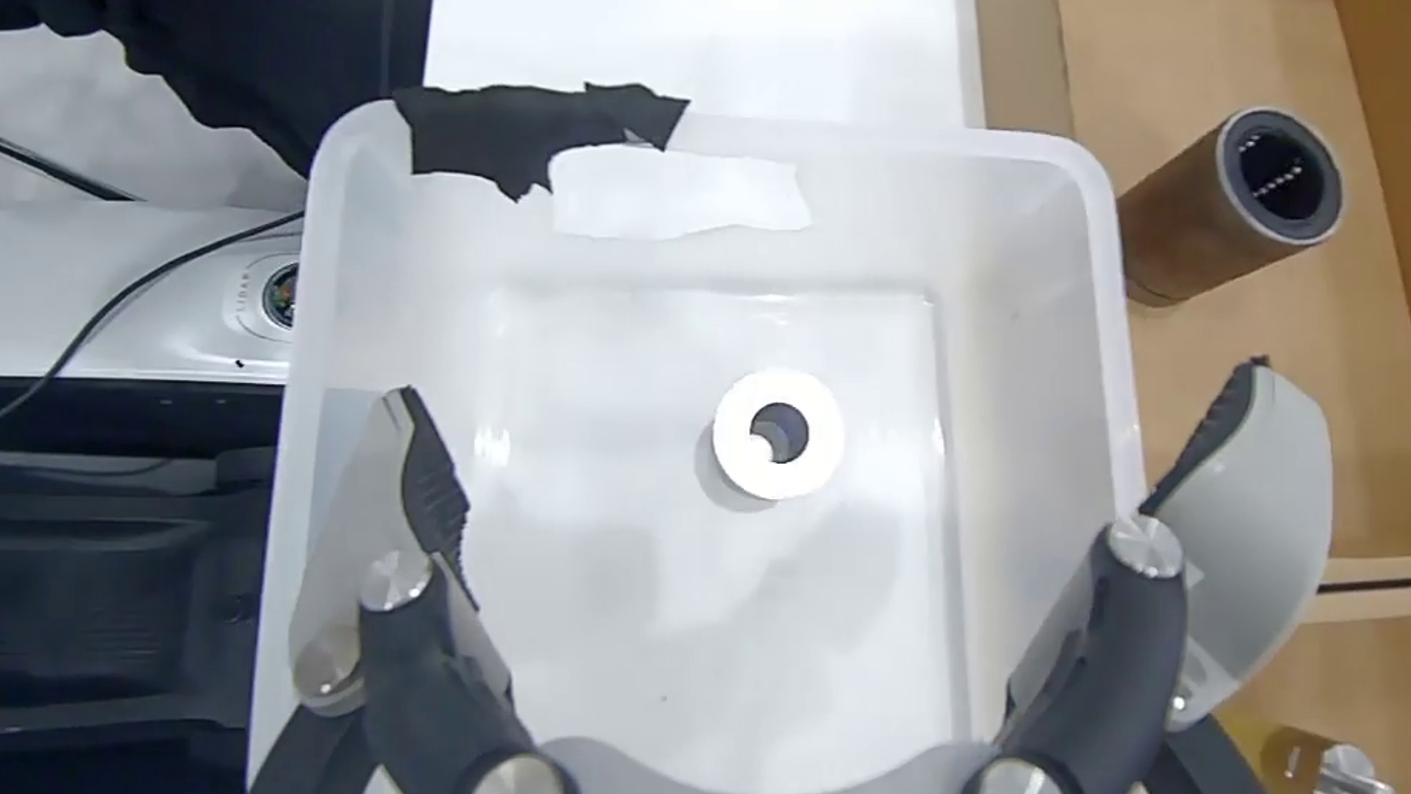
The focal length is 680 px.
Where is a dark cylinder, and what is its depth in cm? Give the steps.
Location: (1254, 193)
Edge pixels: (1195, 141), (1250, 270)
Size in the image = √((1250 − 1195)² + (270 − 141)²) = 140 px
Actual size ≈ 4.8 cm
Distance = focal length × actual size / size in the image = 680 × 4.8 / 140 = 23.3 cm
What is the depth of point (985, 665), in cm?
23.0
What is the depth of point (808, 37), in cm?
28.7
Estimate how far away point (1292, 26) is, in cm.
32.1
